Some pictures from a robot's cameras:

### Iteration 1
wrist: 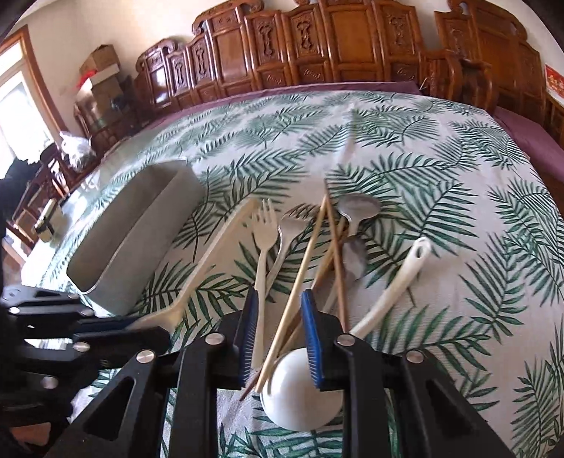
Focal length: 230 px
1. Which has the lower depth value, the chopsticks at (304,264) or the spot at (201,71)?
The chopsticks at (304,264).
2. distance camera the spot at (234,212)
9.8 inches.
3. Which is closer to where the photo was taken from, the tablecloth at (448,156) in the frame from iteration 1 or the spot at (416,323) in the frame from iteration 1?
The spot at (416,323) in the frame from iteration 1.
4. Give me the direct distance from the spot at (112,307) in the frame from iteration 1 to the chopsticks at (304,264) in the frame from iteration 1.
7.7 inches.

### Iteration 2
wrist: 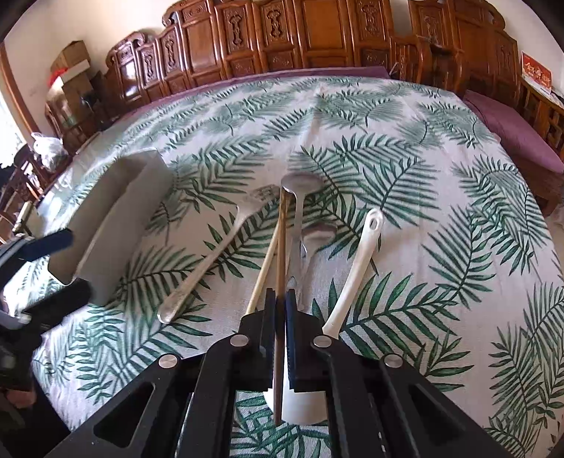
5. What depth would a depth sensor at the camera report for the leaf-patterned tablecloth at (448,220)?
7.0 inches.
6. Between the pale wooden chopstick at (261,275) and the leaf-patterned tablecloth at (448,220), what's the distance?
7.2 inches.
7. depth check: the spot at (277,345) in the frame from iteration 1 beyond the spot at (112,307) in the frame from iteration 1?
No.

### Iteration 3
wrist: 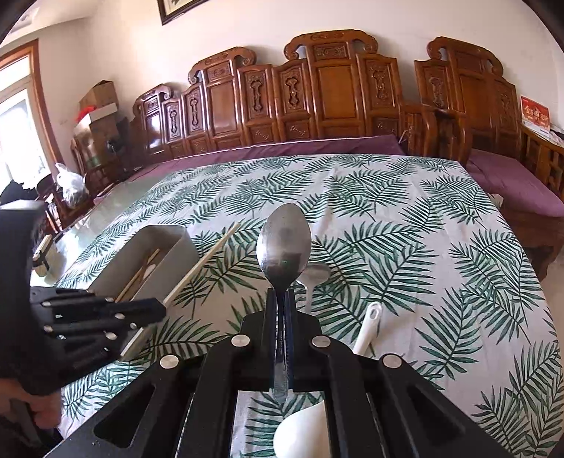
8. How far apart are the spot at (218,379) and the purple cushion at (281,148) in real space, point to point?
44.5 inches.
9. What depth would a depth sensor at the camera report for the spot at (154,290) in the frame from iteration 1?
8.0 inches.

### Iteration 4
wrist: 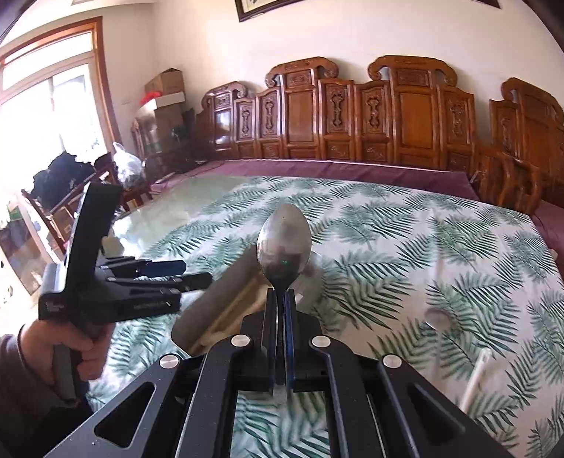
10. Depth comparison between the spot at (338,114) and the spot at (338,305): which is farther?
The spot at (338,114).
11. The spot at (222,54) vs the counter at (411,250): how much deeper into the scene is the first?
40.8 inches.
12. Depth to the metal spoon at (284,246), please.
4.6 inches.
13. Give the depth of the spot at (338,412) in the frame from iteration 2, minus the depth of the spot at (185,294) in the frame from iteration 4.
-12.1 inches.
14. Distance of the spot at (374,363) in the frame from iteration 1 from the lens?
2.4 inches.
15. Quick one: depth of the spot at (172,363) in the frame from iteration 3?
2.4 inches.
